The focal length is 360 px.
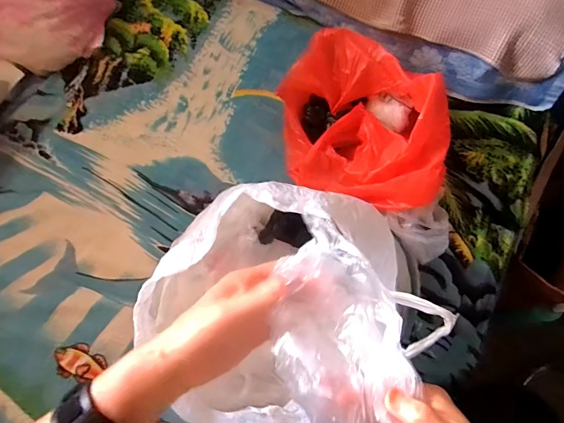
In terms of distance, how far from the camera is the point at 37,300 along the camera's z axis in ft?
1.950

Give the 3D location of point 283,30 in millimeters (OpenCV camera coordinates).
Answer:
(6, -361, 726)

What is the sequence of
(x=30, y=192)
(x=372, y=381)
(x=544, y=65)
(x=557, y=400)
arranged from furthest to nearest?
(x=557, y=400), (x=30, y=192), (x=544, y=65), (x=372, y=381)

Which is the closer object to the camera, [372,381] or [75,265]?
[372,381]

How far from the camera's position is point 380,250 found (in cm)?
45.3

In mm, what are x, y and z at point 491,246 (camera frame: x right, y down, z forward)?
(357, 59, 584)

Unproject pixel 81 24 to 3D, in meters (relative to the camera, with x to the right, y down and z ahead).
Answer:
(-0.355, -0.335, 0.687)

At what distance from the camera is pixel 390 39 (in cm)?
65.5

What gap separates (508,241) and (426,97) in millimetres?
291

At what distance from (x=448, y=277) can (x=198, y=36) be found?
0.642m

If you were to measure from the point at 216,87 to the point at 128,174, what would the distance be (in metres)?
0.225

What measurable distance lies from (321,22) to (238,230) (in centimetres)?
45.1

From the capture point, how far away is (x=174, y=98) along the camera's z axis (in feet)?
2.275

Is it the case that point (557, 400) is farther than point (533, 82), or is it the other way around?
point (557, 400)

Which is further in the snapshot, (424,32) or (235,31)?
(235,31)

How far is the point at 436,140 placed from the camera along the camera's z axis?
1.795 feet

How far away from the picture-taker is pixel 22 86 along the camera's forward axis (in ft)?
2.355

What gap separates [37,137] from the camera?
2.233ft

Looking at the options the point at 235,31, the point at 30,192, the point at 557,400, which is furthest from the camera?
the point at 557,400

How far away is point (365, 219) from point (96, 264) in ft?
1.465

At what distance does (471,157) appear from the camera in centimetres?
62.0

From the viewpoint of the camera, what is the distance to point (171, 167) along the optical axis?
66.0 cm

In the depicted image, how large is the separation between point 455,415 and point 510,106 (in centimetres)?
58.1
